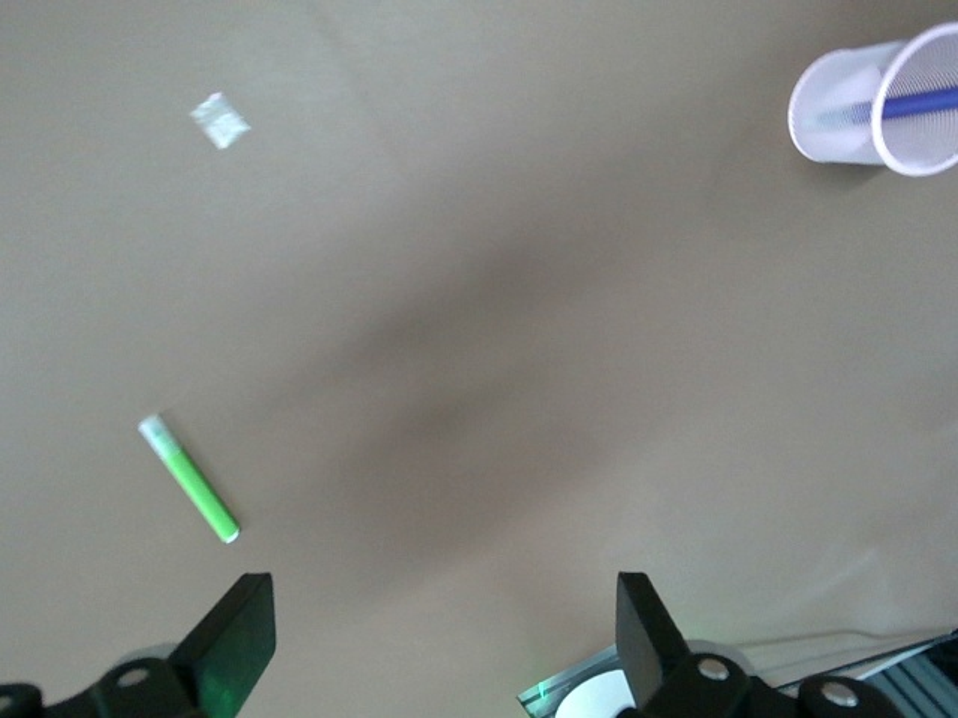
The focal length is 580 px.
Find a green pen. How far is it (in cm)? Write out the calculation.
Pixel: (160, 440)
Endpoints: (146, 419), (234, 538)
Size in pixels = √((234 - 146)² + (538 - 419)²) = 148 px
Real size ≈ 13.0 cm
Distance from the camera = focal length × real size / size in pixels = 580 × 13.0 / 148 = 50.9 cm
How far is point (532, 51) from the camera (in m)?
0.418
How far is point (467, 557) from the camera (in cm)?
57.2
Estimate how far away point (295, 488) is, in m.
0.517
